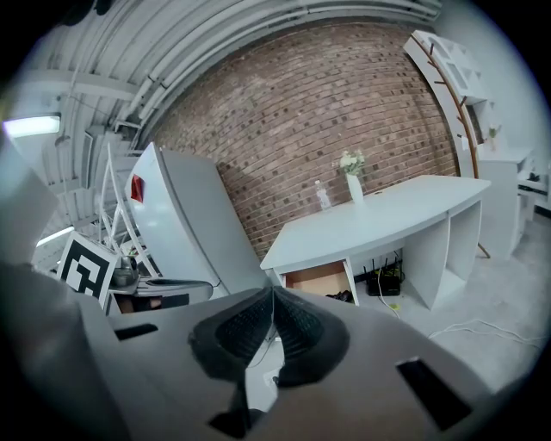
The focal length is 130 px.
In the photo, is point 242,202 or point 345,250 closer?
point 345,250

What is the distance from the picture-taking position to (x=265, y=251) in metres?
1.15

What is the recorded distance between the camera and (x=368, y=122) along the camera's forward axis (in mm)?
670

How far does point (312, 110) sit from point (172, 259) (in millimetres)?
1321

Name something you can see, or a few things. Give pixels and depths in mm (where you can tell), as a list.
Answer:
- slanted white ladder shelf (447, 77)
- clear bottle (324, 199)
- black router (388, 280): 775 mm

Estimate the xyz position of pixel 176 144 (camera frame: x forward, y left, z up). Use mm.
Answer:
(1045, 1014, 813)

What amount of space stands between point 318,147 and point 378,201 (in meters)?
0.54

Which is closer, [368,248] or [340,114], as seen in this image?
[368,248]

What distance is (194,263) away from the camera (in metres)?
0.57

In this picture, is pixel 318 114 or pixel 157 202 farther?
pixel 318 114

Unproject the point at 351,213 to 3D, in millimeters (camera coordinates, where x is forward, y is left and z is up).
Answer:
(646, -419, 50)

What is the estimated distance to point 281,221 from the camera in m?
1.04

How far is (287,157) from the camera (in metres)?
0.89

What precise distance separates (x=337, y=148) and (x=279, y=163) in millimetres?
433

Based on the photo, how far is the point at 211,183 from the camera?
0.85m

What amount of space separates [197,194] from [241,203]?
1.372 ft

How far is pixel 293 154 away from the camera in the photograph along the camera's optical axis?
87.0cm

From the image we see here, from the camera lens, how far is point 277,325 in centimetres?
9.6
